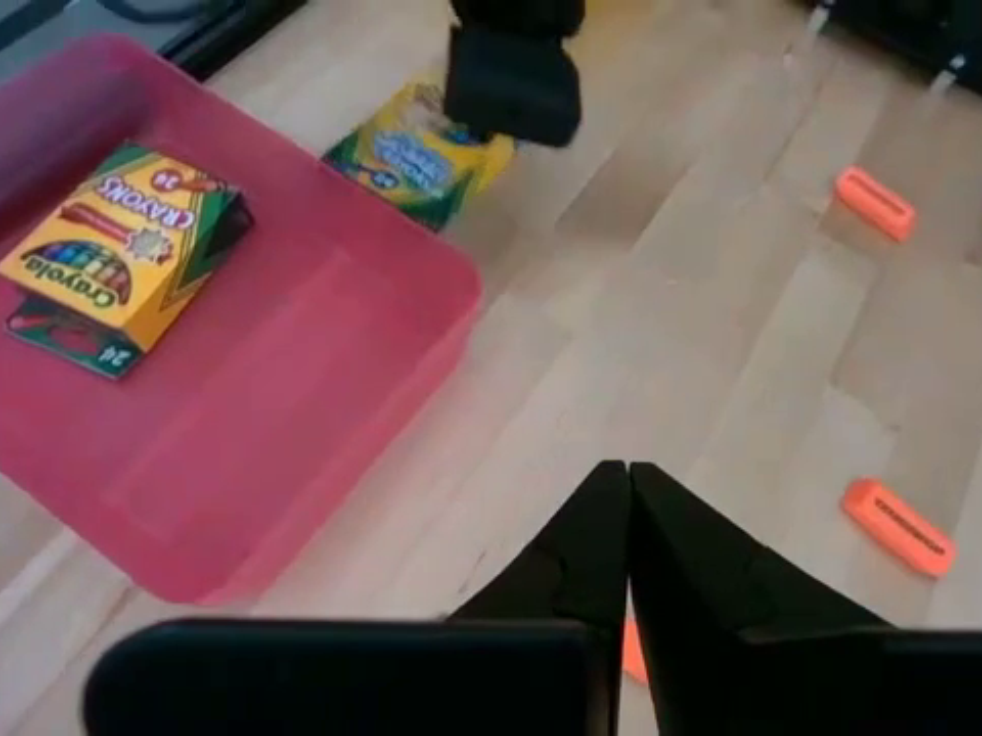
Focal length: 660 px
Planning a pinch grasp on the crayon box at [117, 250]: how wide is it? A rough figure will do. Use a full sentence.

Width-wise, the crayon box at [117, 250] comes in at 81 mm.

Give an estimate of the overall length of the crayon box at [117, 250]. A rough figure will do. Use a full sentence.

The object referred to as the crayon box at [117, 250] is roughly 122 mm long.

